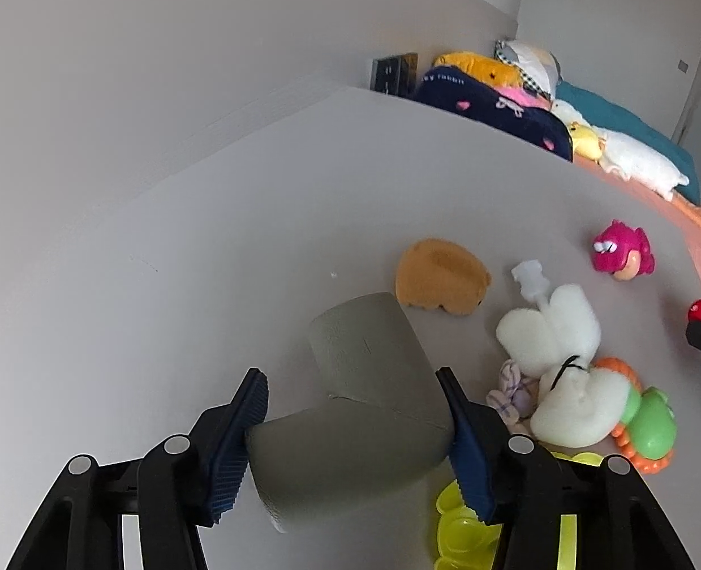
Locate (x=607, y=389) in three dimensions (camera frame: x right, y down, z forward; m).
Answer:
(0.101, 0.040, 0.105)

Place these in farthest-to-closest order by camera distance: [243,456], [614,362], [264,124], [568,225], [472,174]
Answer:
[264,124] > [472,174] > [568,225] > [614,362] > [243,456]

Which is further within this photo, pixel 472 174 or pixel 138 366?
pixel 472 174

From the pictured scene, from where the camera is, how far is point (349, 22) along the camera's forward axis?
343 mm

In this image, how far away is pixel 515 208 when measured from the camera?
25.7cm

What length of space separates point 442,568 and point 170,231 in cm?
23.0

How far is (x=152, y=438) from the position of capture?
11.7 cm

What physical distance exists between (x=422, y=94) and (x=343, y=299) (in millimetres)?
479

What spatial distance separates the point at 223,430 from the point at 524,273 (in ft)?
0.566

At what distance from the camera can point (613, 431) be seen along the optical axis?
11.9 cm

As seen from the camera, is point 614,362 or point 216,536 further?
point 614,362

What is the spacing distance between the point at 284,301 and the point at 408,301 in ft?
0.203

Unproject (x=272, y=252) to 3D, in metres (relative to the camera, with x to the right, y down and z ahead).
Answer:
(-0.045, -0.019, 0.197)

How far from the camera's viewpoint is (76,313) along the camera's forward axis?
153 millimetres

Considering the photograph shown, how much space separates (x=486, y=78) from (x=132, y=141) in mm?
678

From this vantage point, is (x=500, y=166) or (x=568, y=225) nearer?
(x=568, y=225)

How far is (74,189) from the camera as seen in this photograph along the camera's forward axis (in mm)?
168

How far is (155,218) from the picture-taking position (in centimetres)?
21.2

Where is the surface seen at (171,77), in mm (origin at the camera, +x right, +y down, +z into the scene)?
(-130, -152, 196)

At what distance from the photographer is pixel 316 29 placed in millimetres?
302

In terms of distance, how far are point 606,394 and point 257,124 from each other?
13.64 inches

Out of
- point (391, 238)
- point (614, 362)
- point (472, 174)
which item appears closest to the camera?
point (614, 362)

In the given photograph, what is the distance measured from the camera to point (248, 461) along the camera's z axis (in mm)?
87
